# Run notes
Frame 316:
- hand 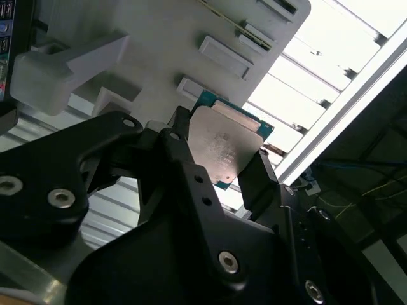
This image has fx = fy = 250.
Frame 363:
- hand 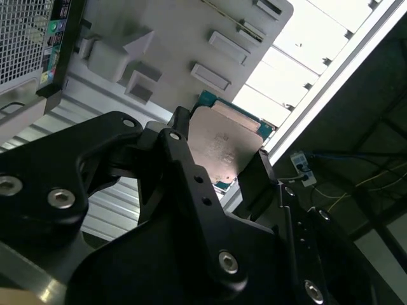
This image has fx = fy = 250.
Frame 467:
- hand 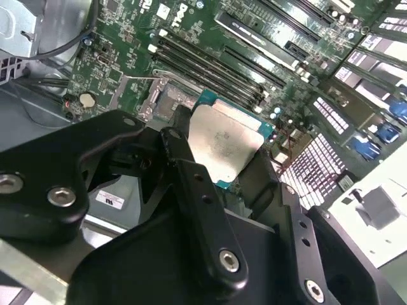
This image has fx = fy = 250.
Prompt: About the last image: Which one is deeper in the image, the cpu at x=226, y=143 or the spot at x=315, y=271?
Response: The cpu at x=226, y=143.

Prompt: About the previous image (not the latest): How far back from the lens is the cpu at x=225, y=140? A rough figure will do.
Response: About 14 centimeters.

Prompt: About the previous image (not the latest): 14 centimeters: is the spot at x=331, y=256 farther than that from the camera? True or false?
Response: False.

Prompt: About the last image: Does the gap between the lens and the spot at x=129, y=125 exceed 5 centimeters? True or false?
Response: True.

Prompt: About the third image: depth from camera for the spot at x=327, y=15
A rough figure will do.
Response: About 28 centimeters.

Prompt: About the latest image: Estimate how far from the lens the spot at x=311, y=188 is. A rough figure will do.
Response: About 28 centimeters.

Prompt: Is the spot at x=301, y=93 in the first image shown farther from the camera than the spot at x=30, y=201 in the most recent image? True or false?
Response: True.

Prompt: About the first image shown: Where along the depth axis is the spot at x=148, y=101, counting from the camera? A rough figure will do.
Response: About 29 centimeters.

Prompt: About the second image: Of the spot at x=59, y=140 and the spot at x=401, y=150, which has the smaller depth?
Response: The spot at x=59, y=140.

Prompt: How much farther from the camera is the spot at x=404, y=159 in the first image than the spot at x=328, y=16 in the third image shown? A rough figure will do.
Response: 93 centimeters.

